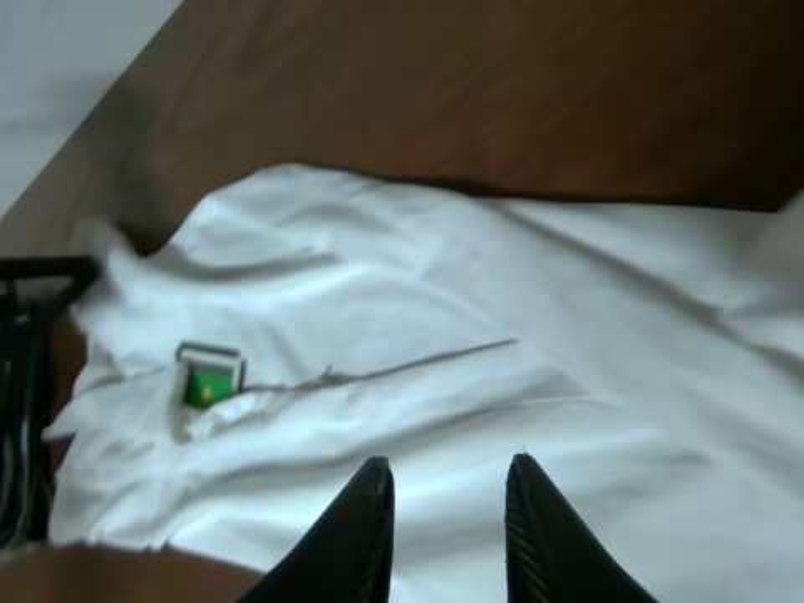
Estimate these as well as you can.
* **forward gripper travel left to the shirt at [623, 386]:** 0.098 m
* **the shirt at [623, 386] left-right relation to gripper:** Right
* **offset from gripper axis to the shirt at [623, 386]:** 0.063 m right, then 0.041 m down
